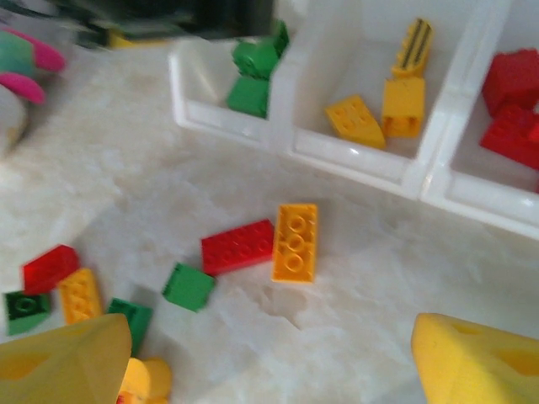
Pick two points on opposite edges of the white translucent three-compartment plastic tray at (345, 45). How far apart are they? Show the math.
True size ≈ 28.7 cm
Opposite edges: (175, 119), (488, 119)
Size in the image = 488 − 175 = 313 px
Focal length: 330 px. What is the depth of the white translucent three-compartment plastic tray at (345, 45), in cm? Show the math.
Depth = focal length × true size / size in the image = 330 × 28.7 / 313 = 30.3 cm
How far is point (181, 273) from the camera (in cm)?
26.8
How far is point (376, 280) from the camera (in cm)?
25.6
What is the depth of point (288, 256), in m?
0.26
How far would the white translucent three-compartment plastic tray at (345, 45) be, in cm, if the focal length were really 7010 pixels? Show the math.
Depth = focal length × true size / size in the image = 7010 × 28.7 / 313 = 642.8 cm
